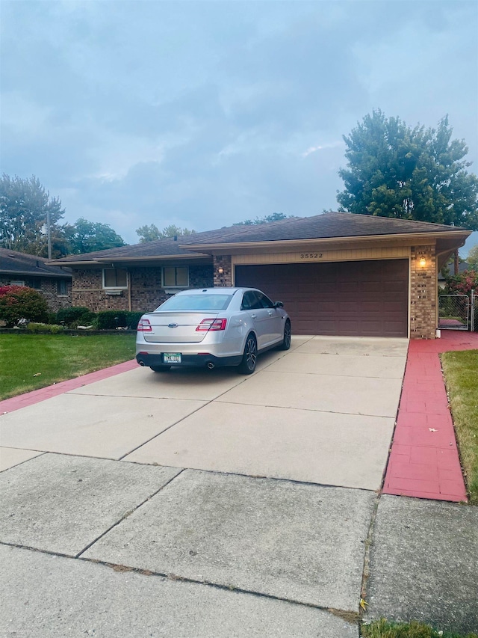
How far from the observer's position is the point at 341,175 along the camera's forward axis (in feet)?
115

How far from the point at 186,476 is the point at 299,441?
1359 mm

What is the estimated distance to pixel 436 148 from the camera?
106 feet

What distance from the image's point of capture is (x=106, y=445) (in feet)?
15.9

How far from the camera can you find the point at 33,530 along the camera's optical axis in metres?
3.18

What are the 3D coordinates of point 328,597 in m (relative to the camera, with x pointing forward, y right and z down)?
(2.42, 0.46, 1.45)

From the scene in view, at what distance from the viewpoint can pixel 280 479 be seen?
12.9 feet

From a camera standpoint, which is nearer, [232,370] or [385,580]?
[385,580]

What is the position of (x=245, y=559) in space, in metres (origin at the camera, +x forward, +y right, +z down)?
(2.77, 0.04, 1.43)

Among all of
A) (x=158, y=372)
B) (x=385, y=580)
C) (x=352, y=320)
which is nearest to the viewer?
(x=385, y=580)

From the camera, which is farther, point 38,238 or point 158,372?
point 38,238

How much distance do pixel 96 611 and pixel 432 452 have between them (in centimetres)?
337

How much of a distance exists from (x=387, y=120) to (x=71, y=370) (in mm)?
31789

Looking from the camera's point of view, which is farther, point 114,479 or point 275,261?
point 275,261

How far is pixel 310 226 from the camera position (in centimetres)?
1498

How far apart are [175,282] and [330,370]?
11.5 m

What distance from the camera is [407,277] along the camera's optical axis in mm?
13062

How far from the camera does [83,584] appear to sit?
8.40 feet

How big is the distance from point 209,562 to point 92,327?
15407mm

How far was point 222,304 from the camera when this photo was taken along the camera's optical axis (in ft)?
26.9

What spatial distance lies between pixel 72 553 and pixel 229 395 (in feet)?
13.3

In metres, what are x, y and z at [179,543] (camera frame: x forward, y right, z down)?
(2.96, -0.38, 1.43)

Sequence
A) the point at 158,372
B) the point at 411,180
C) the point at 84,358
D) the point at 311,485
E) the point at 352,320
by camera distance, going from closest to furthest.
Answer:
the point at 311,485 < the point at 158,372 < the point at 84,358 < the point at 352,320 < the point at 411,180
